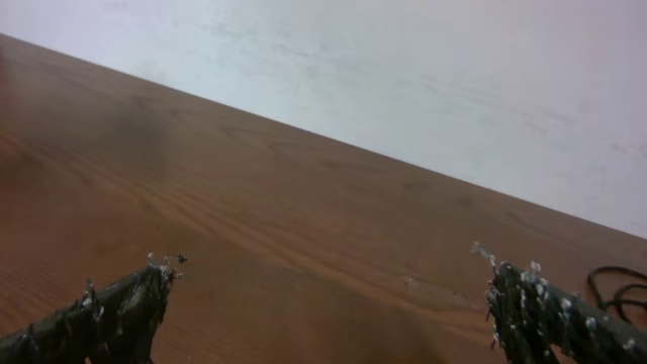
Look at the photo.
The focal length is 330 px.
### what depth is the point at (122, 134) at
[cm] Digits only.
49.7

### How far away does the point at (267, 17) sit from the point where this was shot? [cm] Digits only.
58.4

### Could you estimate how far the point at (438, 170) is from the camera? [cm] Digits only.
60.6

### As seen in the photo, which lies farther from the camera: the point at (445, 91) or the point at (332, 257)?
point at (445, 91)

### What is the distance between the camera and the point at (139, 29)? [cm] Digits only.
67.4

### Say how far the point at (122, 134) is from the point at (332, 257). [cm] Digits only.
37.5

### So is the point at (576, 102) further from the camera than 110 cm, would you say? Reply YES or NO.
NO

